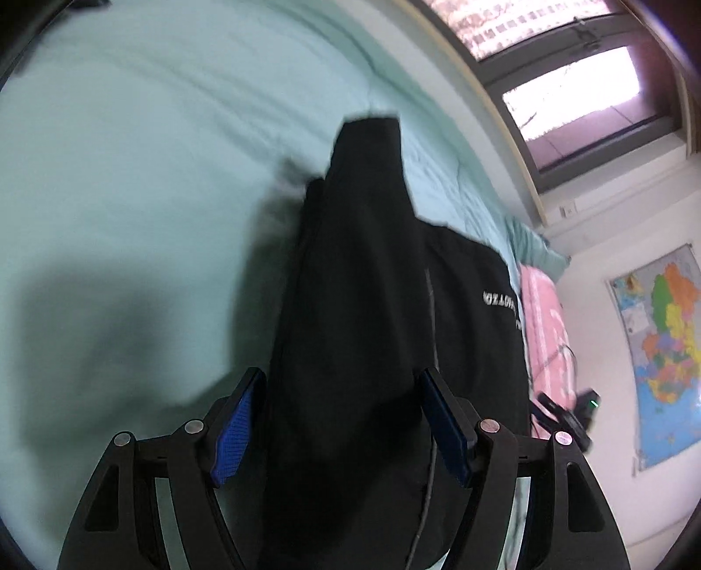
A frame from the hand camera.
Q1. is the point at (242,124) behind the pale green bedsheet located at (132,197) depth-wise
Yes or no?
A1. Yes.

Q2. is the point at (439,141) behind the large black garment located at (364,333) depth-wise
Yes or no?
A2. Yes.

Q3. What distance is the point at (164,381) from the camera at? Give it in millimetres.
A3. Approximately 81 mm.

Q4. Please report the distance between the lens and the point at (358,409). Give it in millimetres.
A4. Approximately 99 mm.

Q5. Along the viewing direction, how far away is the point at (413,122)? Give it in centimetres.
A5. Approximately 51.1 cm.

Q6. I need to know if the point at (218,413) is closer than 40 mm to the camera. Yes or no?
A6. No.

